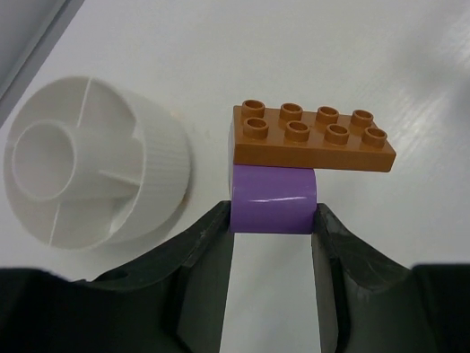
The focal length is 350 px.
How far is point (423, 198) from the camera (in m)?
0.305
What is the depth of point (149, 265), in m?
0.083
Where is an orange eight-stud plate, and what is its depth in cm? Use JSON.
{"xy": [312, 136], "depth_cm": 13.4}
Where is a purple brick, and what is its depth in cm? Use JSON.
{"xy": [273, 201], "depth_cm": 12.2}
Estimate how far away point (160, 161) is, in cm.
29.2
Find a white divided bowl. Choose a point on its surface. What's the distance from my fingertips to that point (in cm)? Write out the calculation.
Where the fingertips would meet: at (270, 205), depth ≈ 14.9 cm
White divided bowl: at (167, 145), depth ≈ 30.6 cm
Ahead = object depth - fingertip depth = 30.6 - 14.9 = 15.7 cm
Right of the fingertips ≈ -9.6 cm
Down from the fingertips ≈ -3.5 cm
Total distance = sqrt(ahead^2 + right^2 + down^2) = sqrt(15.7^2 + (-9.6)^2 + (-3.5)^2) = 18.7 cm
